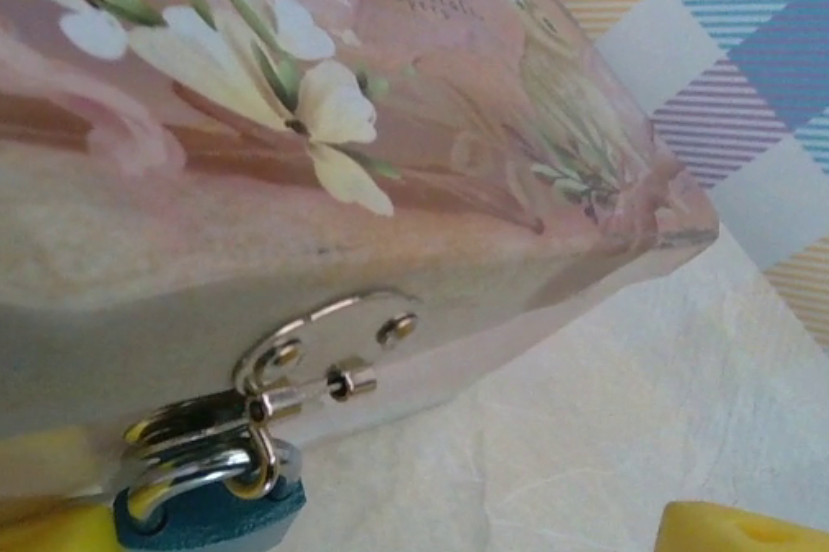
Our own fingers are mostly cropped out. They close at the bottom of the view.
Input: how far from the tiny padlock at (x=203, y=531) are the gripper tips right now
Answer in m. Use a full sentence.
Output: Measured at the fingertips, my distance to the tiny padlock at (x=203, y=531) is 0.026 m.
